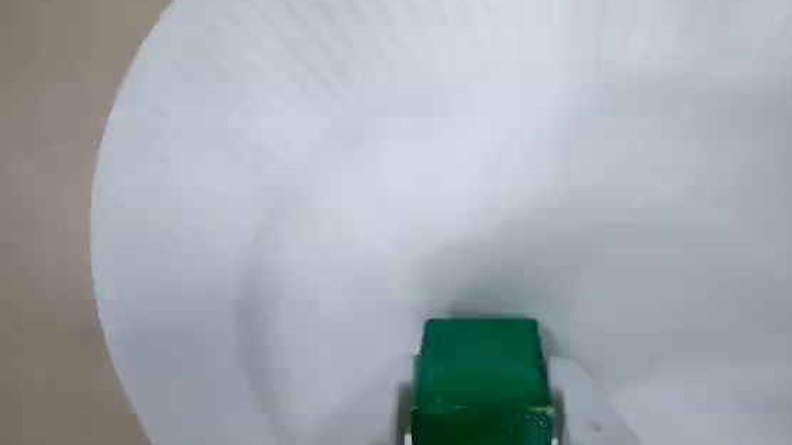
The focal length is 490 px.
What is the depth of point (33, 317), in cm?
9.8
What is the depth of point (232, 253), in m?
0.075
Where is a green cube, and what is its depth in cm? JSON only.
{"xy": [482, 412], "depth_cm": 5.9}
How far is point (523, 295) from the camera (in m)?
0.071
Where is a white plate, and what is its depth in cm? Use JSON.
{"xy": [574, 76], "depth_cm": 5.7}
